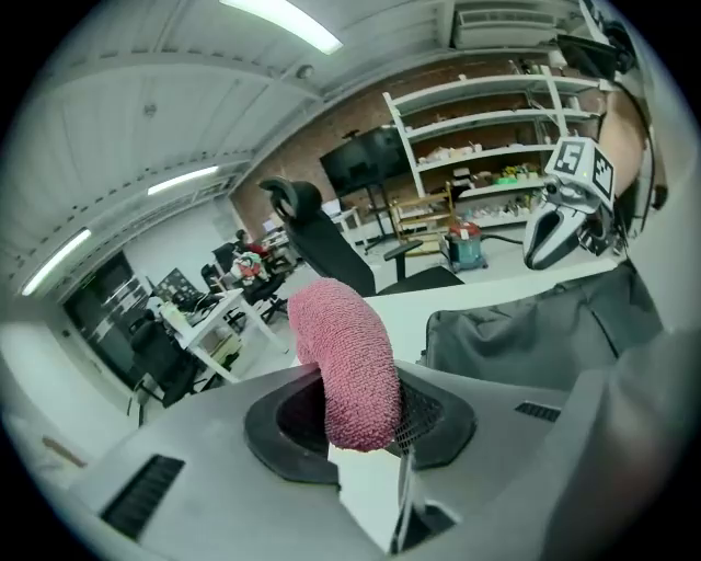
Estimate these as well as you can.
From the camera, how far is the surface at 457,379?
6.8 centimeters

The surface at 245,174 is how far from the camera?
312.7 centimeters

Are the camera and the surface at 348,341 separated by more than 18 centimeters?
nope

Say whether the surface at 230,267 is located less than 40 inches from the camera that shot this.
nope

